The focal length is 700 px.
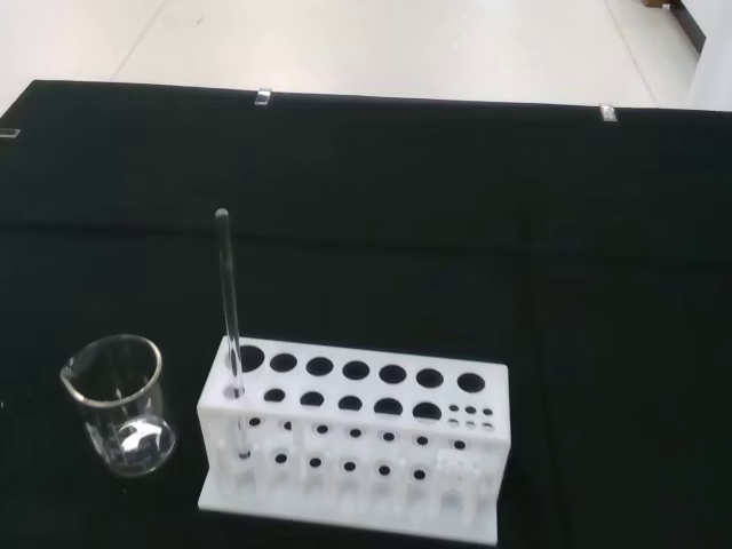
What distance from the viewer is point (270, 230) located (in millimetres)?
802

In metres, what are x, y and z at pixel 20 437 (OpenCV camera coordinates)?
(-0.290, 0.136, 0.588)

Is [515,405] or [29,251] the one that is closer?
[515,405]

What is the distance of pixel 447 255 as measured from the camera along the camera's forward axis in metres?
0.78

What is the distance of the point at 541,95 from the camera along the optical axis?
265.4 centimetres

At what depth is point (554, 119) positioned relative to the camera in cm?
100.8

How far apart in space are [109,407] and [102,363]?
6.1 cm

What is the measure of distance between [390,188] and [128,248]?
1.043 feet

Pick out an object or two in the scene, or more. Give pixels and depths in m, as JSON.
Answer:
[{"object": "rod", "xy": [231, 310], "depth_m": 0.473}]

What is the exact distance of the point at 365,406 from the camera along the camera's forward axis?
511 mm

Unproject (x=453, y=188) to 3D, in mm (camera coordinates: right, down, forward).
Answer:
(106, -110, 876)

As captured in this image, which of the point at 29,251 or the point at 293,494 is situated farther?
the point at 29,251

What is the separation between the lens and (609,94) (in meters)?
2.67

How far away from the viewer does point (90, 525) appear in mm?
532

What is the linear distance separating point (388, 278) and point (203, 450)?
0.881 ft

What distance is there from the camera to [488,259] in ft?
2.55

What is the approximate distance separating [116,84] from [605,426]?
0.83 m

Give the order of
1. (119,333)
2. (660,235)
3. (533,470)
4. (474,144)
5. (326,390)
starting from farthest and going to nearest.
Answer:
(474,144), (660,235), (119,333), (533,470), (326,390)
